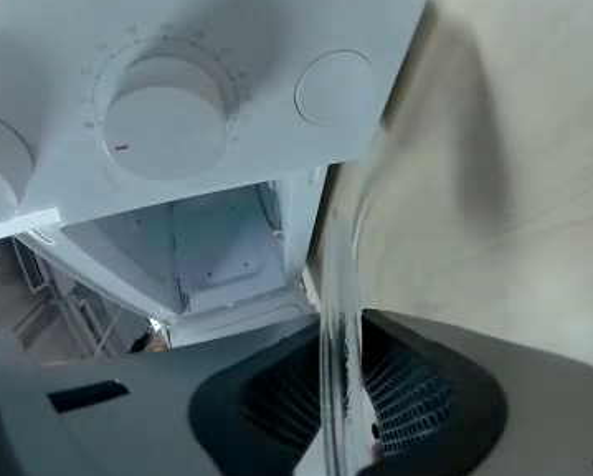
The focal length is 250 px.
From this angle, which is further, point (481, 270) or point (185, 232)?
point (185, 232)

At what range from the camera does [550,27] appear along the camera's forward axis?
3.3 cm

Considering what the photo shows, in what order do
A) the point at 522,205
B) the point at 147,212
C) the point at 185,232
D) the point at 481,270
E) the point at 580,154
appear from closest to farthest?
the point at 580,154 < the point at 522,205 < the point at 481,270 < the point at 147,212 < the point at 185,232

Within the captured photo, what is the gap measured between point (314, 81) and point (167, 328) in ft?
1.391

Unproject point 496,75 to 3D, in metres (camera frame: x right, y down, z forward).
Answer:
(0.072, -0.059, 0.060)

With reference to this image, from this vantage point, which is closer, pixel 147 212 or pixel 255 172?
pixel 255 172

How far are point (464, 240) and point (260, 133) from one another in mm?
106

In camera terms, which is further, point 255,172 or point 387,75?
point 255,172

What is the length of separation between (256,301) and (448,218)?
357 millimetres

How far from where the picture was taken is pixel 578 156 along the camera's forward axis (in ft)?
0.141

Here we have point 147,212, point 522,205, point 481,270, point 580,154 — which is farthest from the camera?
point 147,212

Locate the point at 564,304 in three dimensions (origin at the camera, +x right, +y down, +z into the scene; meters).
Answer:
(0.096, 0.031, 0.060)

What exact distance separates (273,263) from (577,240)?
16.30 inches

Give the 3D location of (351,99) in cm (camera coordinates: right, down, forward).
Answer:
(2.2, -5.9, 9.4)

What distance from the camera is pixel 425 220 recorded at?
0.127 meters

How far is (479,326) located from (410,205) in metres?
0.078

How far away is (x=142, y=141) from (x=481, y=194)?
0.126 metres

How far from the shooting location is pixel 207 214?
500mm

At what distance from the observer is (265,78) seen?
2.97 inches

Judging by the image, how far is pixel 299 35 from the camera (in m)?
0.064

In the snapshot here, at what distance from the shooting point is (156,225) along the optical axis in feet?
1.360

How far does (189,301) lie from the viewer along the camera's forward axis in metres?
0.406

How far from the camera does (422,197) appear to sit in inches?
4.88
